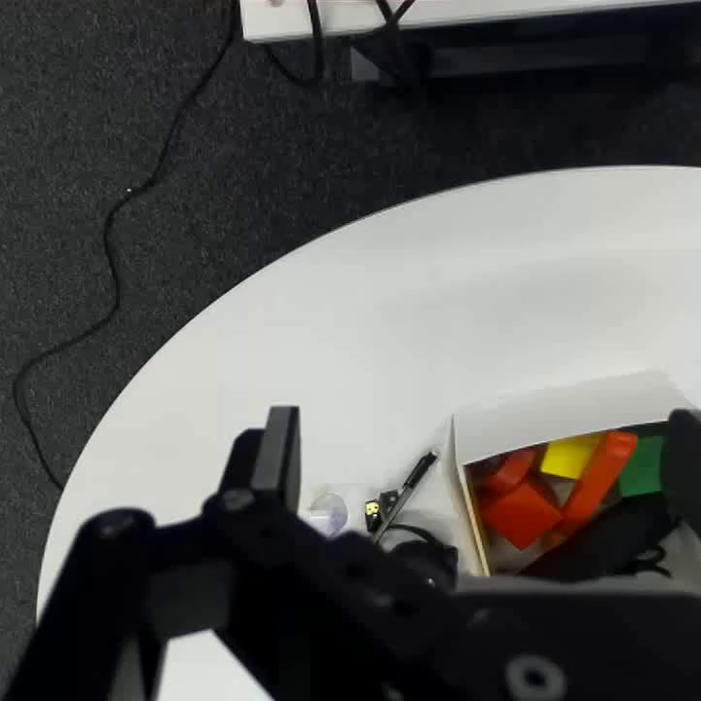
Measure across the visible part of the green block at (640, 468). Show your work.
Actual size ≈ 4.9 cm
Edges: (639, 495), (642, 437)
Apparent size = √((642 - 639)² + (495 - 437)²) = 58 px
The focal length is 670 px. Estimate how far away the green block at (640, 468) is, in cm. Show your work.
Distance from the camera = focal length · actual size / apparent size = 670 · 4.9 / 58 = 56.6 cm
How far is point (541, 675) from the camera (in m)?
0.072
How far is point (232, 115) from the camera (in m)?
1.259
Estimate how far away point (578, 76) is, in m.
1.162
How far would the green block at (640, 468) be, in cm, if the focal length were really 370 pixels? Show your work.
Distance from the camera = focal length · actual size / apparent size = 370 · 4.9 / 58 = 31.3 cm
